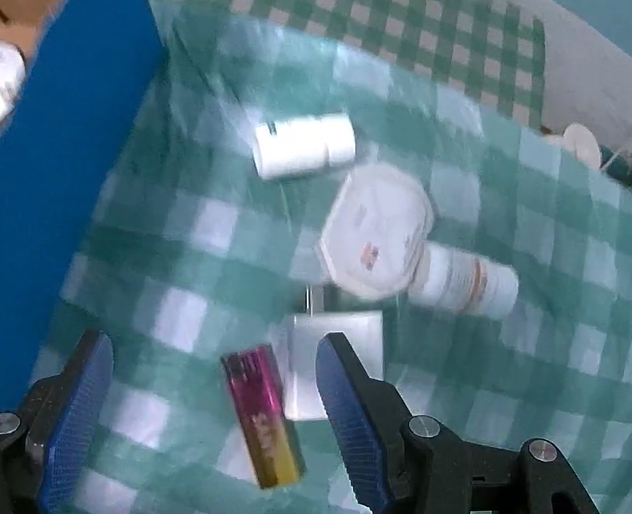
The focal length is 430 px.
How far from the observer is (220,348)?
218 mm

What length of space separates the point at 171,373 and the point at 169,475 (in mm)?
61

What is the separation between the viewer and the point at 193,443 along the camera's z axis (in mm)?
211

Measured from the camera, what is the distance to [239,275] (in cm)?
22.3

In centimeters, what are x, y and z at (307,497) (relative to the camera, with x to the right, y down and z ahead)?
(0.2, 13.5, 21.9)

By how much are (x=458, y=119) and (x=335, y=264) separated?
12.5cm

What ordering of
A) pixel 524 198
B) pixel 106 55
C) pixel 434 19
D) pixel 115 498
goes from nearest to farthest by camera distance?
1. pixel 106 55
2. pixel 115 498
3. pixel 524 198
4. pixel 434 19

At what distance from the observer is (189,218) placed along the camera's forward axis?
0.723ft

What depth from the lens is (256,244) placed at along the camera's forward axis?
22.5 centimetres

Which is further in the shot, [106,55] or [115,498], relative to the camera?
[115,498]

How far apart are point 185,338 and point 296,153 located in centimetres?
11.0

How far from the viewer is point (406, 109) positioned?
24.5 cm

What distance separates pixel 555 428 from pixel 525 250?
123 mm

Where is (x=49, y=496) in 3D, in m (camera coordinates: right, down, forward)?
(-0.045, 0.046, 0.059)

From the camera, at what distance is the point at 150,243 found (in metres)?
0.216

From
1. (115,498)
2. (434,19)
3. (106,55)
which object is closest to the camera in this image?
(106,55)

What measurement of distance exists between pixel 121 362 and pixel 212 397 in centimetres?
5.2

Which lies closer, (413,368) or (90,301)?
(90,301)

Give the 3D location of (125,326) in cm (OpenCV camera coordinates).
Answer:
(-9.9, 3.8, 21.0)

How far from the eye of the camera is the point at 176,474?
0.683 feet

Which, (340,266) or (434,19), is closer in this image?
(340,266)

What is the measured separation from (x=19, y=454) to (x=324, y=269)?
0.181 meters

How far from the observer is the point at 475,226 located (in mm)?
247
